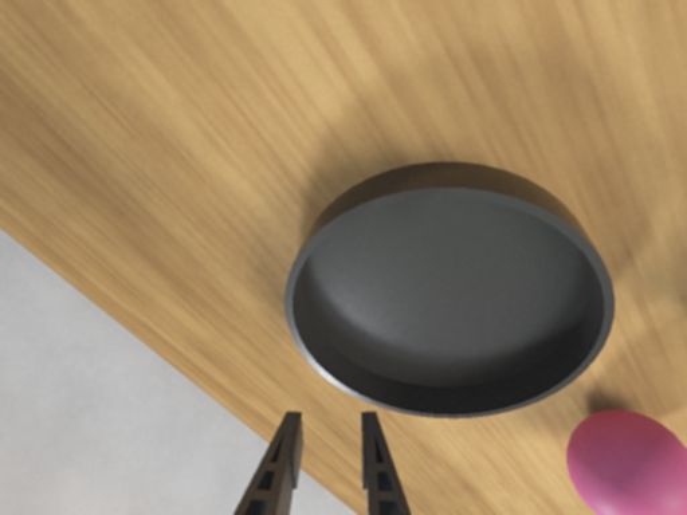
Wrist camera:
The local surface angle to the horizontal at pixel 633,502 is 34 deg.
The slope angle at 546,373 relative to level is 89 deg.
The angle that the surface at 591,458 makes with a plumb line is 12 deg.
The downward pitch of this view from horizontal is 51 deg.
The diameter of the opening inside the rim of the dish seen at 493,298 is 13.1 cm.
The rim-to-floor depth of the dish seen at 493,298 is 1.7 cm.
